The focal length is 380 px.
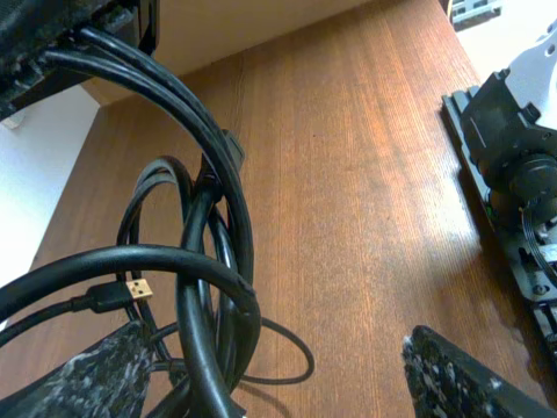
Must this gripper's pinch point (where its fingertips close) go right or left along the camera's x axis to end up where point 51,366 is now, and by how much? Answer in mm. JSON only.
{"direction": "left", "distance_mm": 326}

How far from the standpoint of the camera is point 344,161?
1.769 ft

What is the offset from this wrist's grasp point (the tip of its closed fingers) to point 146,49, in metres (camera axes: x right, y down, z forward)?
(-0.056, -0.101, 0.063)

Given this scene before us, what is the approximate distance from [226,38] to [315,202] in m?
0.497

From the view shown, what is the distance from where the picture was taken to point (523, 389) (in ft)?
1.032

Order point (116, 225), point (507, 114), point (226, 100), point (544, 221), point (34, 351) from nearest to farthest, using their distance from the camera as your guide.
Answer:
point (507, 114) < point (544, 221) < point (34, 351) < point (116, 225) < point (226, 100)

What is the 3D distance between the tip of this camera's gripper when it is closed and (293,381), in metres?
0.335

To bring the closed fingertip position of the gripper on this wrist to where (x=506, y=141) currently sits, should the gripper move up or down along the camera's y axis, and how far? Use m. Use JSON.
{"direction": "up", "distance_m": 0.084}

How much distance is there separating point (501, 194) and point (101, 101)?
93.9cm

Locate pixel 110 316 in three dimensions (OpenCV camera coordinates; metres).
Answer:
(-0.244, 0.156, 0.551)

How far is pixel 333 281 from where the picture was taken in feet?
1.447

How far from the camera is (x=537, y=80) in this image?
0.813ft

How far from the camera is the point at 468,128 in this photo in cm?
31.0

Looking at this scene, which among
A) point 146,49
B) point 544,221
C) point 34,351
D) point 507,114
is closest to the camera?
point 146,49

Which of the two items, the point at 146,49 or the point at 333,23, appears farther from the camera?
the point at 333,23

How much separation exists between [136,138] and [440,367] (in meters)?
0.819

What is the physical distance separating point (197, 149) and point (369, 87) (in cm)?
32.1

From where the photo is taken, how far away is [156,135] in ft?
2.564

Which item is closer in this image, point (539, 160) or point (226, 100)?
point (539, 160)

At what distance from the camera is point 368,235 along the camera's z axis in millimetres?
458

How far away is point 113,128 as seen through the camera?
0.875 meters

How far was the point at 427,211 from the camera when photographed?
444 mm

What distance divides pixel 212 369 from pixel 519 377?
0.336 metres

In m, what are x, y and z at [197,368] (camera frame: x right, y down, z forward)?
(-0.020, 0.040, 0.095)

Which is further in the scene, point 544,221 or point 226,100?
point 226,100

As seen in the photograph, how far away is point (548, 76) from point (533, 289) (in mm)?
188

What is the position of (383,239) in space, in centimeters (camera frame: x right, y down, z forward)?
(12.5, 3.7, 44.6)
